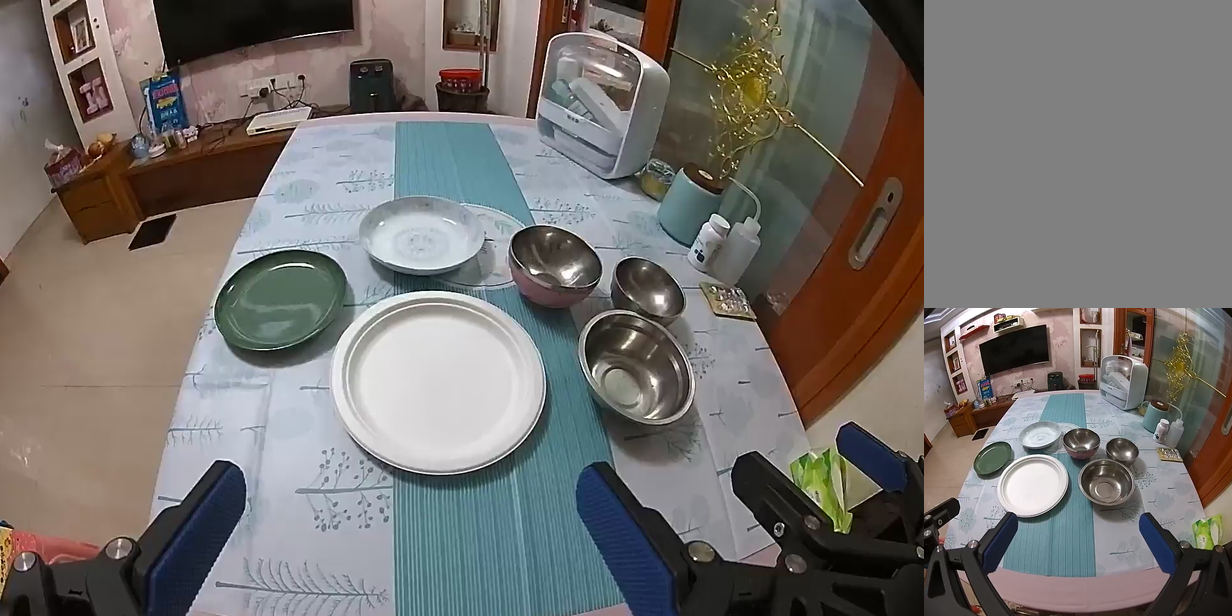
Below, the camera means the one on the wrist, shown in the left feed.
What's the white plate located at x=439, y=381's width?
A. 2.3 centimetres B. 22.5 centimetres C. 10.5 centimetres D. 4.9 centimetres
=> B
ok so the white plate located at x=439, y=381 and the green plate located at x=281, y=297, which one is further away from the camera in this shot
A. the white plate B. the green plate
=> B
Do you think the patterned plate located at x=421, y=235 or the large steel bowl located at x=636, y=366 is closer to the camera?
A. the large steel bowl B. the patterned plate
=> A
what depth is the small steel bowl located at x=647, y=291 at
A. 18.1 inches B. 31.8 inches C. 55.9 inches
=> A
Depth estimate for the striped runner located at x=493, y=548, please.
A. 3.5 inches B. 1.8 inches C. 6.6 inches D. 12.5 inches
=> D
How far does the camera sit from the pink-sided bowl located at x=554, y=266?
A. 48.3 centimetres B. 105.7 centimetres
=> A
